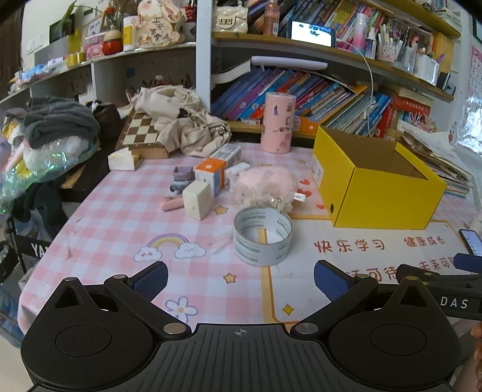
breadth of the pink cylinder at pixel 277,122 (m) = 0.084
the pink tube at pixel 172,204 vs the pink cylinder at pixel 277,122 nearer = pink tube
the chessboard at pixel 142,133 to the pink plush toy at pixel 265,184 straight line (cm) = 38.5
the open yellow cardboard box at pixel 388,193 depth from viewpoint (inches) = 12.7
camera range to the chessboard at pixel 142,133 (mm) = 534
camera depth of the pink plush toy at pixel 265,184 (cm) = 36.1
